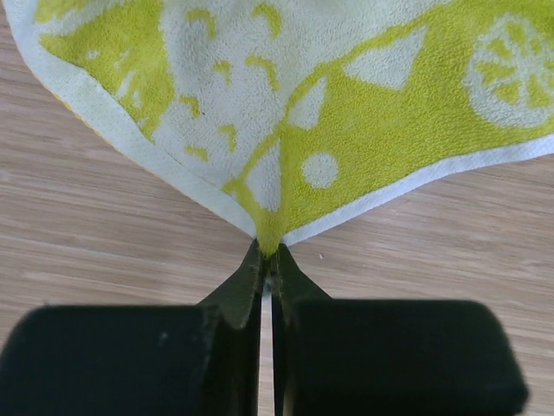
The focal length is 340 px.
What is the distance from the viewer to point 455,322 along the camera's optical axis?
0.033 metres

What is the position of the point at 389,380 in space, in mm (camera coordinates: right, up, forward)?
(10, -15, 30)

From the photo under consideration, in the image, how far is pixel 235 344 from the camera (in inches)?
1.79

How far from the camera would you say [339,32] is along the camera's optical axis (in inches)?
4.49

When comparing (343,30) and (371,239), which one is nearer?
(343,30)

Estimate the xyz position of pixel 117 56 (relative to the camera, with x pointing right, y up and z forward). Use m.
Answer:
(-0.056, 0.053, 0.118)

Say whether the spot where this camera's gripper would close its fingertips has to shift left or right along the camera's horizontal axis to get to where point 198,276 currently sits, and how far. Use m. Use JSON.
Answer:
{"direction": "left", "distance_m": 0.034}

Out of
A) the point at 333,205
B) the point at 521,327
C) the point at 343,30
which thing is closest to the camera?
the point at 343,30

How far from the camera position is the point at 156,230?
0.149 metres

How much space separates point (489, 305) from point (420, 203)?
0.071 m

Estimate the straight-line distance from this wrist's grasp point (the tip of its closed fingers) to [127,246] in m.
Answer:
0.065

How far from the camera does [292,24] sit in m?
0.113

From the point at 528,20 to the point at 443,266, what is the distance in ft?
0.324

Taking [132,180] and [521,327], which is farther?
[521,327]

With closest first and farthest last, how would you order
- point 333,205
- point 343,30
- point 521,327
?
point 343,30 → point 333,205 → point 521,327

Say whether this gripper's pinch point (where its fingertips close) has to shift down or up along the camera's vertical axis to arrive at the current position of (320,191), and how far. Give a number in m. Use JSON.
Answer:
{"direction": "up", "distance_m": 0.025}

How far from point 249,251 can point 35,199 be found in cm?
9.5

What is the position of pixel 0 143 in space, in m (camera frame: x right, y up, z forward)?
(-0.109, 0.026, 0.132)

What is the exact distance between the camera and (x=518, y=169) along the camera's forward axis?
13.4 cm

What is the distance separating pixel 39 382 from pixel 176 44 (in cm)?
11.3

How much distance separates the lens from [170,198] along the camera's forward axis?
0.466ft

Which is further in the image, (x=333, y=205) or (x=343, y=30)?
(x=333, y=205)

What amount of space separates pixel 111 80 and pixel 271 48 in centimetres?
5.8

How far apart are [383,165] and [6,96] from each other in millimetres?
144

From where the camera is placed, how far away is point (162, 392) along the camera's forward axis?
0.095ft

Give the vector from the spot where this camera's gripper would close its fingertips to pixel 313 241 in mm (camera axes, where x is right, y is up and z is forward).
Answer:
(19, 4, 1)

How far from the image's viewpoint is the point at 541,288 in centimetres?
16.0
